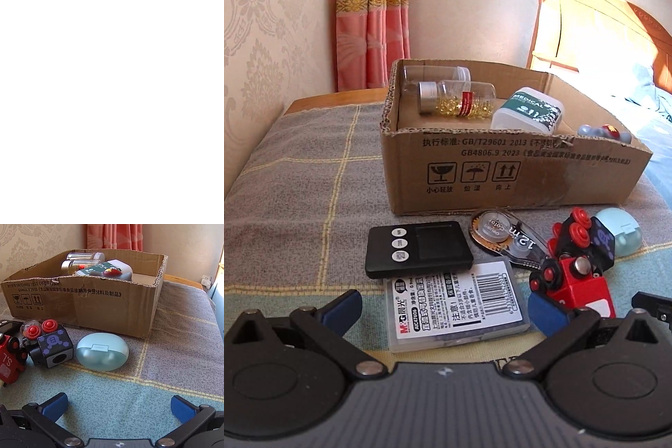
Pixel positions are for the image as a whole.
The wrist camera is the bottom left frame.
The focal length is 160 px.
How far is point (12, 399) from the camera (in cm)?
14.6
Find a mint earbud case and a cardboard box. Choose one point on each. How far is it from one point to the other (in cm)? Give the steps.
Mint earbud case: at (102, 351), depth ≈ 16.5 cm
Cardboard box: at (82, 306), depth ≈ 19.0 cm
Gap in the image plane ≈ 6.5 cm
Depth gap = 19.0 - 16.5 = 2.5 cm
Total distance = √(gap in the image plane² + depth gap²) = √(6.5² + 2.5²) = 7.0 cm
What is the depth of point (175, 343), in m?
0.206
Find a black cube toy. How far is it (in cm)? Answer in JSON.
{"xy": [50, 345], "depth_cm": 15.8}
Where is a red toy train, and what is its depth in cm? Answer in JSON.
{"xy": [1, 359], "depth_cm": 13.0}
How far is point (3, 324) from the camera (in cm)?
21.5
